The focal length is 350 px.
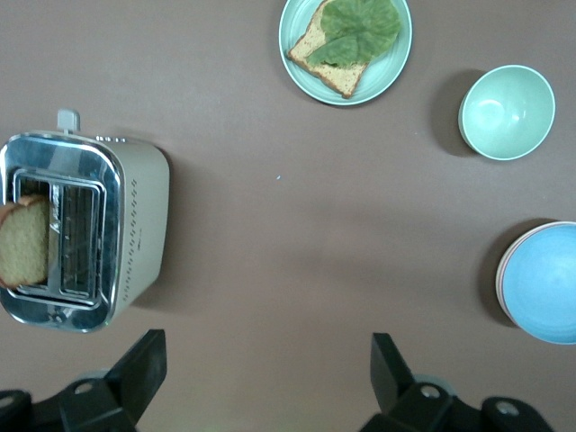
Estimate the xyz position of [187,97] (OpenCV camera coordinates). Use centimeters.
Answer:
(-16.7, -19.8, 56.3)

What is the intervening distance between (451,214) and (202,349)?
50.3 cm

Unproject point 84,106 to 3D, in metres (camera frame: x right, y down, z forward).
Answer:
(-0.339, -0.186, 0.567)

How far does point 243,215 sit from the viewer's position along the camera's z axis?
596mm

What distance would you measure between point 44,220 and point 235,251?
0.281 metres

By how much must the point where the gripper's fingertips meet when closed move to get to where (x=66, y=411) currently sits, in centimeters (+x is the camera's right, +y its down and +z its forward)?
(-5.1, -1.0, -7.0)

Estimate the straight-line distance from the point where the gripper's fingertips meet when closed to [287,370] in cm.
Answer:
52.8

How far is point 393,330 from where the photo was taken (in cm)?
62.8

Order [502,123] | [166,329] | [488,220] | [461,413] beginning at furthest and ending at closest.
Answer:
[166,329], [488,220], [502,123], [461,413]

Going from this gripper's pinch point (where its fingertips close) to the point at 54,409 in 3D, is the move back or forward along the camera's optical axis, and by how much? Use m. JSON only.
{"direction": "back", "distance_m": 0.063}

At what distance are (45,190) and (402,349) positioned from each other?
2.006 ft

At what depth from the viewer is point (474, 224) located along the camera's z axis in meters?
0.592

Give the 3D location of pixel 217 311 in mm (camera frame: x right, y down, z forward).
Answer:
(-132, 166, 628)

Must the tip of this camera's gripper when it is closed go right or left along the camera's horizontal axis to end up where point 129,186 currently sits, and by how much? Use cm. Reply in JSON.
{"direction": "left", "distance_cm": 19.0}

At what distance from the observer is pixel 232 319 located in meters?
0.630

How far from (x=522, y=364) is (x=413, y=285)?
258 mm

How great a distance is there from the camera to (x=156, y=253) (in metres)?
0.557

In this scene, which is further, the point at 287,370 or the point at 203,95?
the point at 287,370

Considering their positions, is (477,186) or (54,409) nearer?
(54,409)

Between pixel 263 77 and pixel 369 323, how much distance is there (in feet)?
1.505

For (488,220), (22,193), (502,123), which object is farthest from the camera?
(488,220)

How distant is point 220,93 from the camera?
22.09 inches

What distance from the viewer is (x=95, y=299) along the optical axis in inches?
17.48

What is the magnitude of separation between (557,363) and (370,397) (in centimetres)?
34.7

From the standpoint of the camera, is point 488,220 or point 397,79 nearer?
point 397,79

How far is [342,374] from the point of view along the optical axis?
25.39 inches

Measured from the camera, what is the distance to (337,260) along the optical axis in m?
0.607
